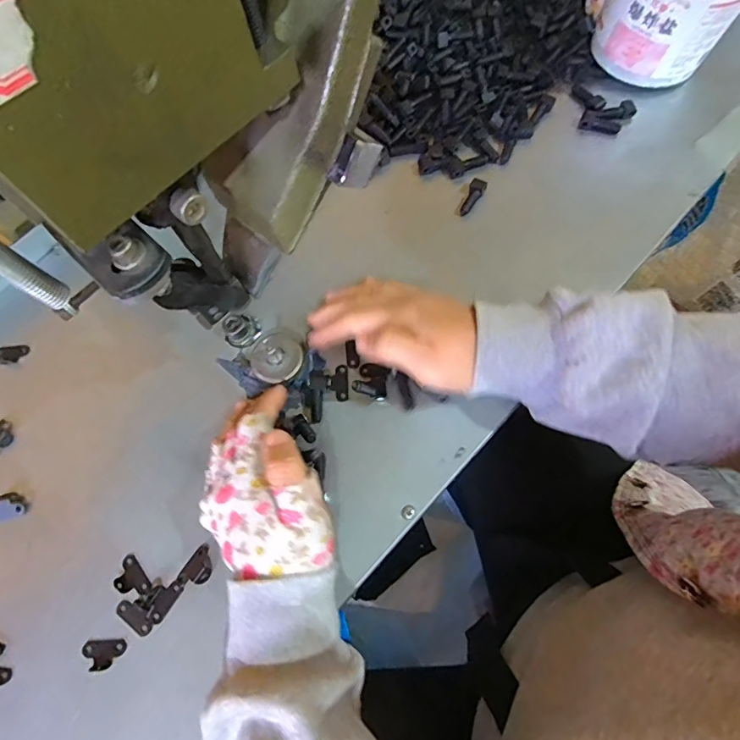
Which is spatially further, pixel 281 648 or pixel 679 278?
pixel 679 278

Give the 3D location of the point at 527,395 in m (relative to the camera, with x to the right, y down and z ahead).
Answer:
(0.106, 0.017, 0.323)

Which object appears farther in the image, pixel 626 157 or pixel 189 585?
pixel 626 157

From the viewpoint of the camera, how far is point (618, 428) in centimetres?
30.9

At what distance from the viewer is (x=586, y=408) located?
29.7 centimetres

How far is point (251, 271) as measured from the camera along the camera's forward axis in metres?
0.262

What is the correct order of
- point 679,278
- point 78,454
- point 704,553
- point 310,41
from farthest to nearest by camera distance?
1. point 679,278
2. point 78,454
3. point 704,553
4. point 310,41

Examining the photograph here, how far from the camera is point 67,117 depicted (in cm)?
11.9

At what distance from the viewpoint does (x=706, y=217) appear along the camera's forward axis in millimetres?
712

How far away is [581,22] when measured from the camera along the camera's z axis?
0.464 metres

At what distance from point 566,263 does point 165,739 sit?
456 mm

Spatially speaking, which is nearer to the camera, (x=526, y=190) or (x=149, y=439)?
(x=149, y=439)

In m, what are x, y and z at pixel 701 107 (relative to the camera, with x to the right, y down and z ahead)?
(0.309, -0.245, 0.447)

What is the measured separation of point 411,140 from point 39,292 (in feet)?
1.160

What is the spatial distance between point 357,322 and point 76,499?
24.7cm

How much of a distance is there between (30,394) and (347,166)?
0.340m

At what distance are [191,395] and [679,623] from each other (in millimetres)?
350

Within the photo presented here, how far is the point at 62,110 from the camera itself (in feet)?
0.384

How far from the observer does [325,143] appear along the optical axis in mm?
196

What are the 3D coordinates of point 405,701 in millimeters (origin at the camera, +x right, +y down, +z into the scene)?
(38, 359, 519)

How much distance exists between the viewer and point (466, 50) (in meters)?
0.462

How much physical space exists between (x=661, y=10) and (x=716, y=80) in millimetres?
119

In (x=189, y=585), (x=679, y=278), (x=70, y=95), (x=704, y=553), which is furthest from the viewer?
(x=679, y=278)
